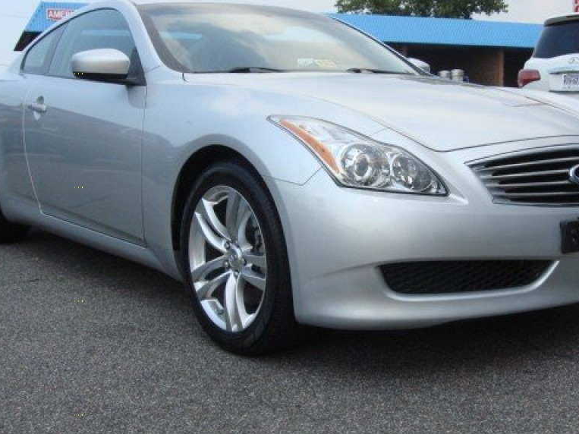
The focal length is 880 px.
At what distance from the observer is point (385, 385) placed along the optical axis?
289 cm

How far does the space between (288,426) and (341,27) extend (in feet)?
9.04

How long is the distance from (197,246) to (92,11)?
195cm

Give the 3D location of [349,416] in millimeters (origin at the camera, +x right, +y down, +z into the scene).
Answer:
(181, 602, 2648)

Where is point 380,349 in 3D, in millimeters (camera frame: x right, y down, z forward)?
(338, 491, 3245)

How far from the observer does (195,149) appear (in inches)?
133

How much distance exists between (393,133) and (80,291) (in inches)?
80.1

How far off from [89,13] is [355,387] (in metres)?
2.84

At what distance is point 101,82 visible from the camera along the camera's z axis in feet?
13.8

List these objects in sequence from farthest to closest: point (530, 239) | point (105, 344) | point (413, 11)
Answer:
1. point (413, 11)
2. point (105, 344)
3. point (530, 239)

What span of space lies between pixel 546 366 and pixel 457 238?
0.61 metres

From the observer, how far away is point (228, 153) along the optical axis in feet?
10.7

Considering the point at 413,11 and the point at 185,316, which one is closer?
the point at 185,316

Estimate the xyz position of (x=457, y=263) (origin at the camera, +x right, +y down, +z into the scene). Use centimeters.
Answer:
(55, 15, 286)

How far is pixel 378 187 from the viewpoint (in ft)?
9.20

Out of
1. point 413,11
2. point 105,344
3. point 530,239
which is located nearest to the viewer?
point 530,239

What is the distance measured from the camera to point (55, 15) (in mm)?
33567

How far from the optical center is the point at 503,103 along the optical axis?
3447 mm

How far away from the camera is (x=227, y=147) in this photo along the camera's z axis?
3244 mm

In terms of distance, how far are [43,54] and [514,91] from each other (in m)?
2.78

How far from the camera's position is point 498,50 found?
40451mm

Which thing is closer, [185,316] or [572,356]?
[572,356]

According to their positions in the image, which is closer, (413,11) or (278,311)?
(278,311)
